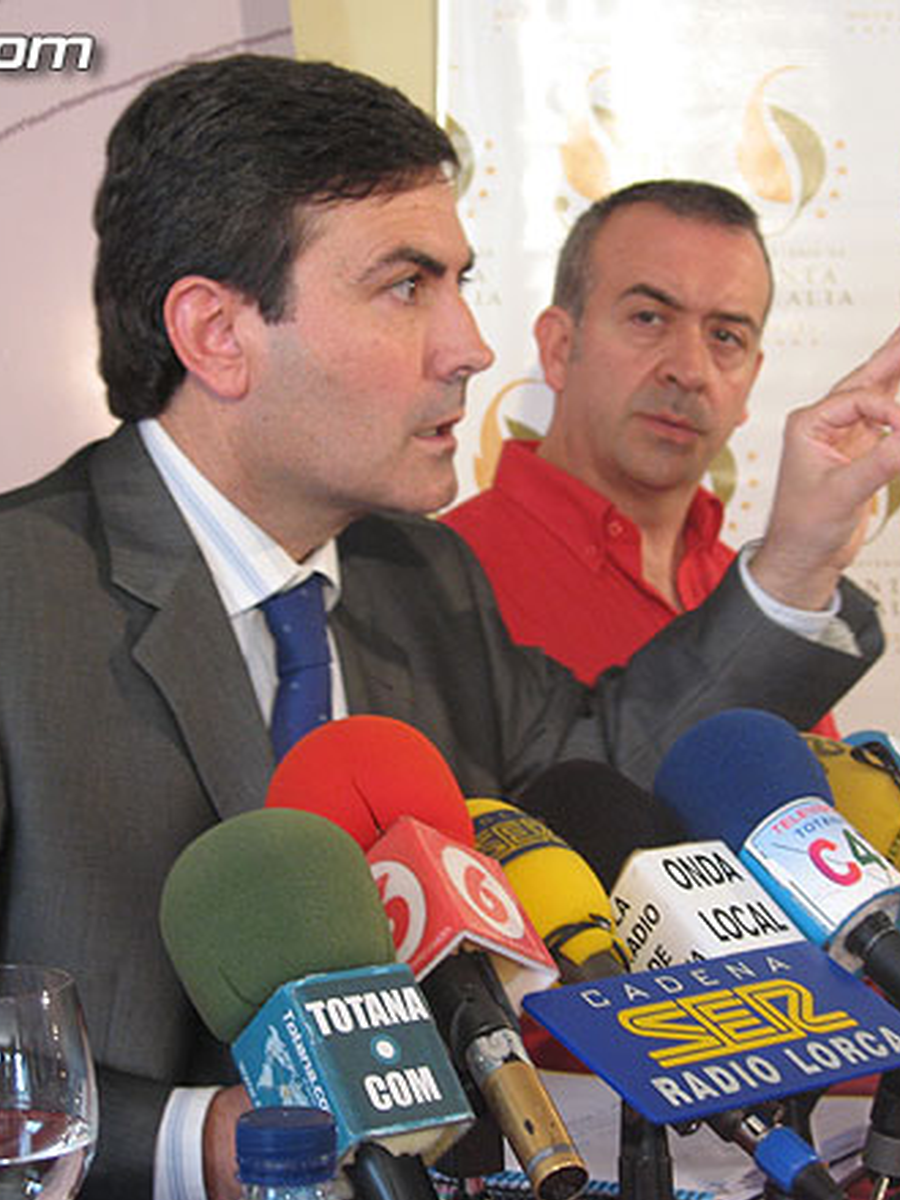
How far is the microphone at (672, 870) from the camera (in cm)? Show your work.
Edge pixels: (517, 798), (800, 938)
Real size parallel to the image plane ≈ 18.9 cm
Apparent size = √((800 - 517)² + (938 - 798)²) = 316 px
Focal length ≈ 1720 px
Distance from the camera = focal length × real size / apparent size = 1720 × 18.9 / 316 = 102.9 cm
